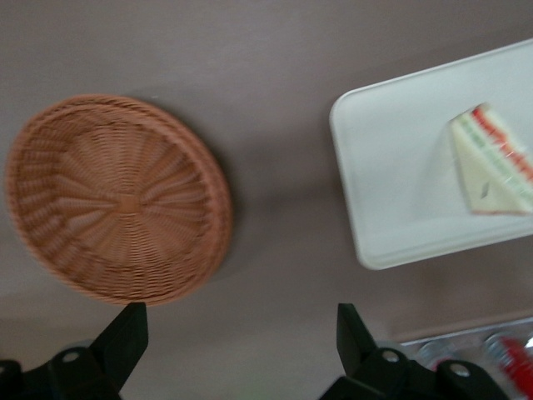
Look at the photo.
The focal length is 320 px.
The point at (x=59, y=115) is 55mm above the tabletop.
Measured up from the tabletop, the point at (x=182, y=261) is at 23mm.
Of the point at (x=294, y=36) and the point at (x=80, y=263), the point at (x=80, y=263) is higher.
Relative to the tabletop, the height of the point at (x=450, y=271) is 0mm.
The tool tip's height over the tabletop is 305mm.
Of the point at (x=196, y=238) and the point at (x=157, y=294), the point at (x=196, y=238) is lower.
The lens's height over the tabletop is 440mm.
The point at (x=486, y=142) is 36mm above the tabletop.
